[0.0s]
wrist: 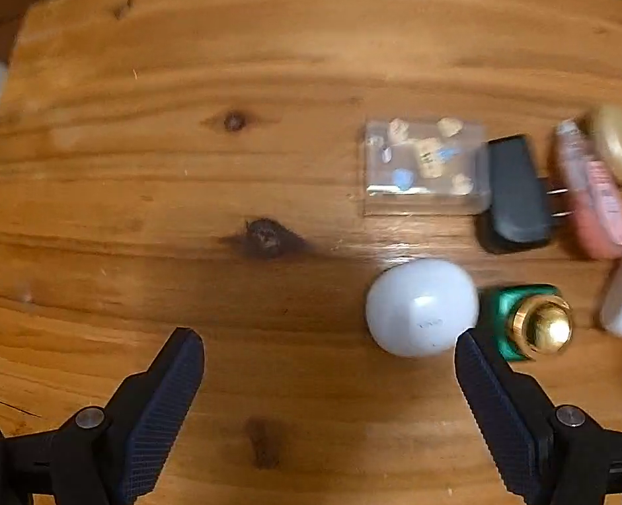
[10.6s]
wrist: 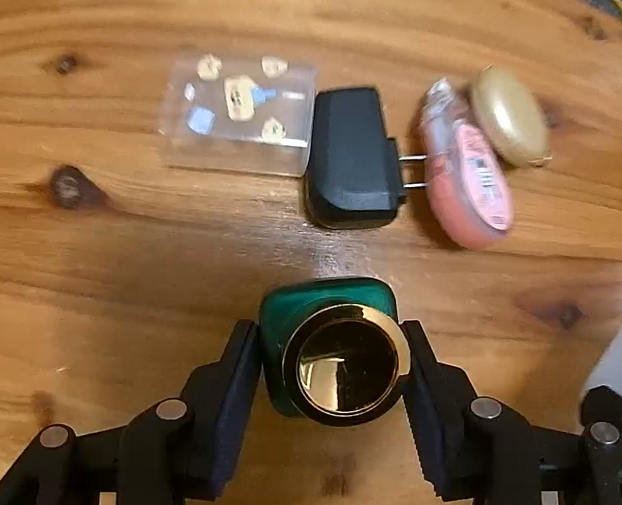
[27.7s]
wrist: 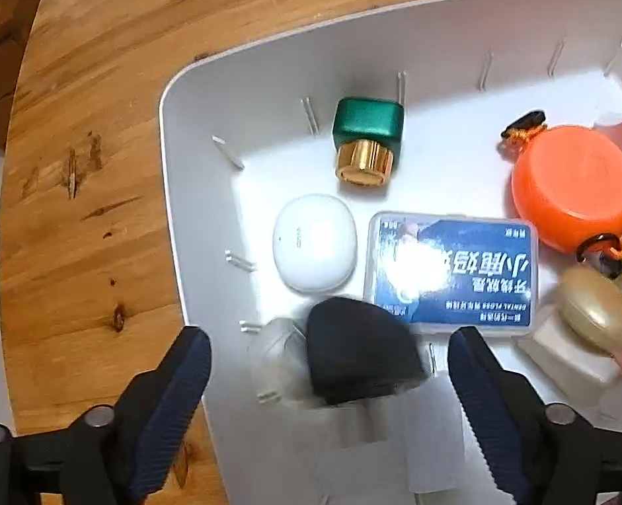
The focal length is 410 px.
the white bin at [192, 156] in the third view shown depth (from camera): 0.194 m
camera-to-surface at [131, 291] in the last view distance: 0.250 m
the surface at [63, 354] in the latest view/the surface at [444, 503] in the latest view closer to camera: the surface at [444, 503] in the latest view
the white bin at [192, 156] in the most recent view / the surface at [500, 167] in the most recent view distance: 0.177 m
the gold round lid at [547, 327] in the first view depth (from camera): 0.149 m
